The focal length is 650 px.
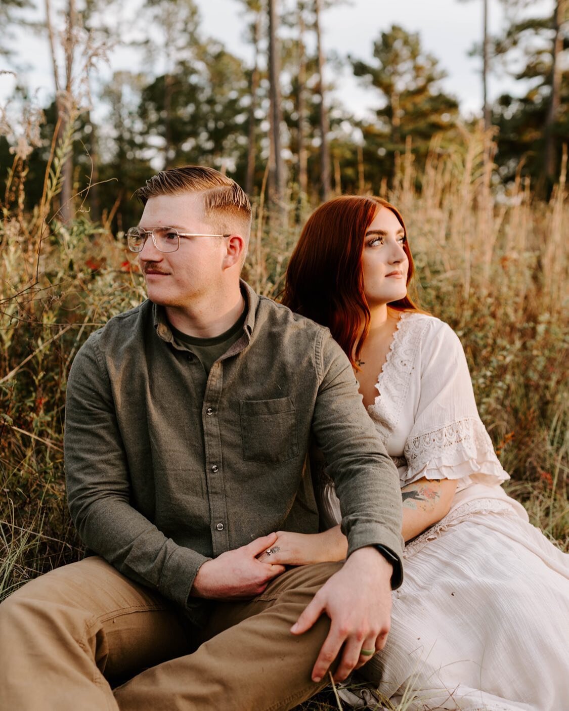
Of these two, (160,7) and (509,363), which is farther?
(160,7)

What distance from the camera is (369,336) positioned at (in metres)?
2.43

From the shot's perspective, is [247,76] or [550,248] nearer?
[550,248]

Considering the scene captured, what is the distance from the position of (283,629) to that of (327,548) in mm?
392

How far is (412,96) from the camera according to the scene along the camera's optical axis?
21.4m

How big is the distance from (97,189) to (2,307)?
1740 centimetres

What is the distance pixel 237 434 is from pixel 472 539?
0.81 meters

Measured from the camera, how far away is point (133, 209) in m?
19.5

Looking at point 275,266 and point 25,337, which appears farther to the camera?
point 275,266

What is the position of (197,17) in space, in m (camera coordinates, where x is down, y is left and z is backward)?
(-10.99, 2.85, -21.19)

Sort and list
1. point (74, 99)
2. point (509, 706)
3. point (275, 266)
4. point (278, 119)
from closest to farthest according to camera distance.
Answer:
point (509, 706) < point (74, 99) < point (275, 266) < point (278, 119)

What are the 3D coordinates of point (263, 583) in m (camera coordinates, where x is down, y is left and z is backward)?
(0.61, 0.06, -1.74)

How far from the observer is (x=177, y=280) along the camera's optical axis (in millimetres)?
1885

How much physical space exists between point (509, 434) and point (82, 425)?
216 cm

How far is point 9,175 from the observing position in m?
2.59

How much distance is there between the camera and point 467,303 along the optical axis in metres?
3.60

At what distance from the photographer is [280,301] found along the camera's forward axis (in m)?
2.82

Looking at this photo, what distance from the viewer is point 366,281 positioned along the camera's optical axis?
2.32 meters

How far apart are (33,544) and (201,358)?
94 centimetres

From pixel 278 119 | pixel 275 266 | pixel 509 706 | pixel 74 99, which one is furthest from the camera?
pixel 278 119

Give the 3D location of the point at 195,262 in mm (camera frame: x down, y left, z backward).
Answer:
(-272, 258, -1896)

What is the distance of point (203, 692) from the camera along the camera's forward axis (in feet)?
4.71

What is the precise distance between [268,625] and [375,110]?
2215 cm
